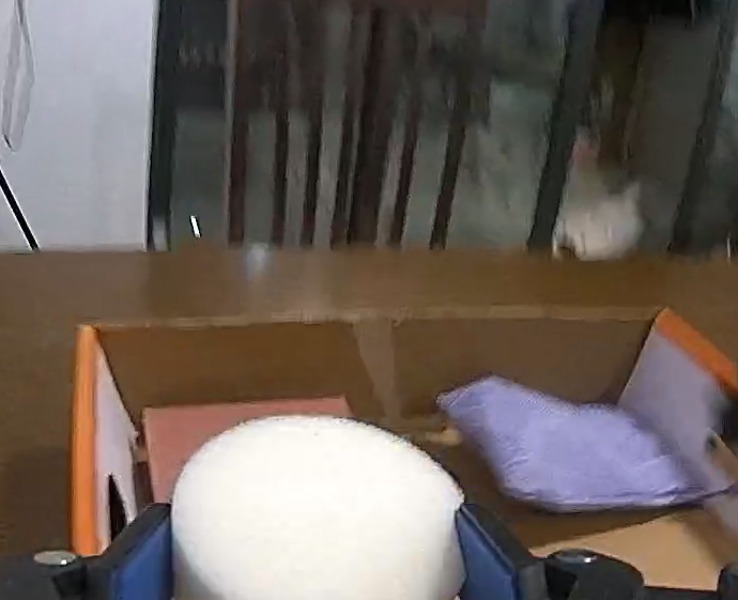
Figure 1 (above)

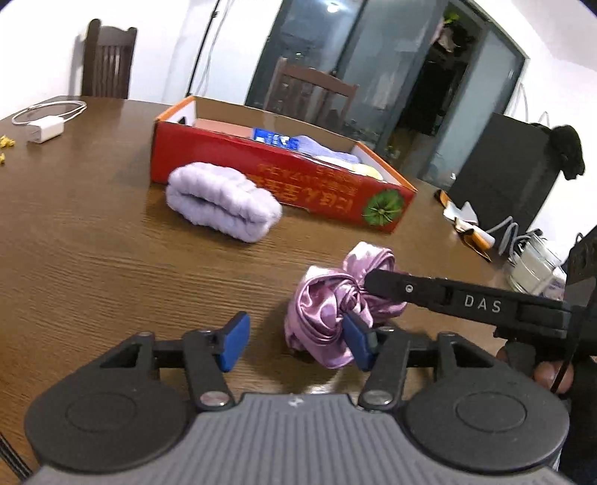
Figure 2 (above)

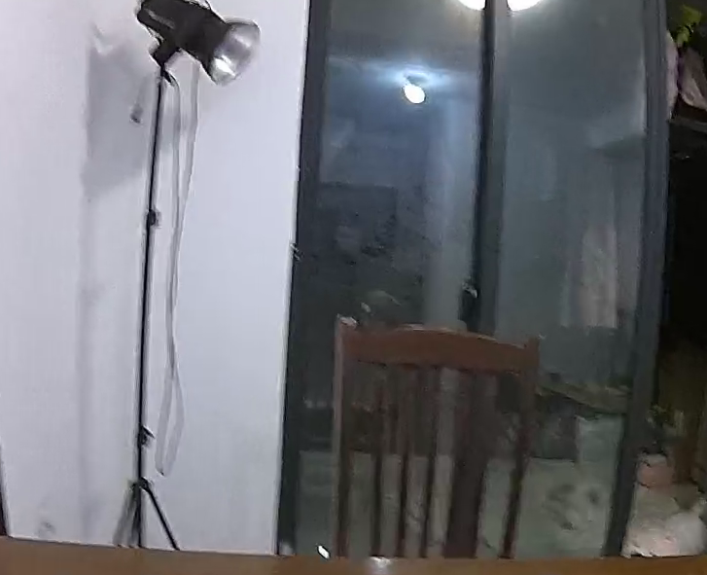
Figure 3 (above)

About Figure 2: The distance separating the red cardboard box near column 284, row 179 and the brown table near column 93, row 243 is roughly 0.20 m.
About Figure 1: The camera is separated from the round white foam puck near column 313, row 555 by 0.12 m.
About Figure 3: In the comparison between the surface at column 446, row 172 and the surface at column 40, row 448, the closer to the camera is the surface at column 40, row 448.
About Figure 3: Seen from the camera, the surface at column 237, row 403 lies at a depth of 1.98 m.
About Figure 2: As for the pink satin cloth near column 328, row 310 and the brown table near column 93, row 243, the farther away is the brown table.
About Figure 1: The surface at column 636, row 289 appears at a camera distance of 0.66 m.
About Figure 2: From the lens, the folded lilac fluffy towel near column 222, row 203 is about 0.22 m away.
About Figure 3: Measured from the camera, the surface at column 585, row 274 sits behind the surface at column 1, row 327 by 0.94 m.
